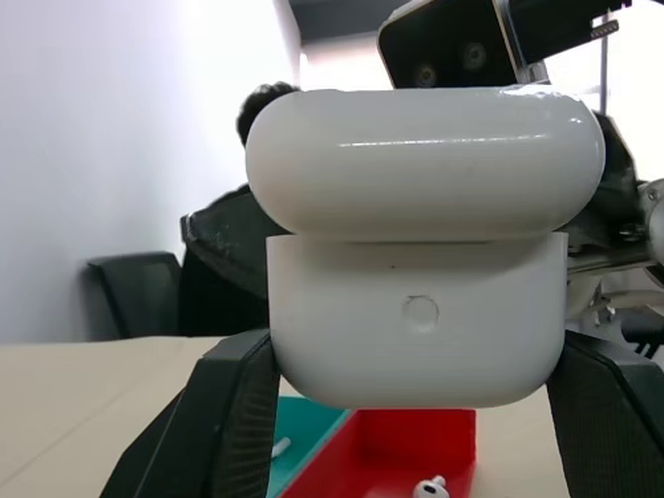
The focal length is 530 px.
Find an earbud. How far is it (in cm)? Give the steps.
Pixel: (432, 497)
Edges: (413, 494), (448, 494)
Span in the image = 448 − 413 = 35 px
Actual span ≈ 2.0 cm
Distance = focal length × actual span ÷ span in the image = 530 × 2.0 ÷ 35 = 30.3 cm
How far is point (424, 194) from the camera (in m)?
0.07
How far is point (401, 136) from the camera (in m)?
0.07
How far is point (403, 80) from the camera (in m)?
0.17
